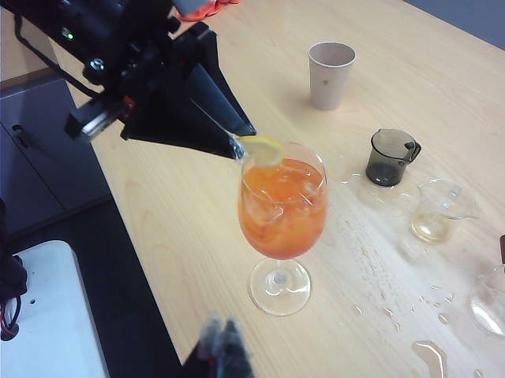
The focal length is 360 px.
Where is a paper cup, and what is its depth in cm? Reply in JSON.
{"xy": [332, 59], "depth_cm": 60.6}
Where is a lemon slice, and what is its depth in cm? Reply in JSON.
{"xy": [265, 150], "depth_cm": 27.4}
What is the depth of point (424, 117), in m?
0.606
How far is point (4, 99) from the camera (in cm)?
106.6
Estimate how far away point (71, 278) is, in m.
0.475
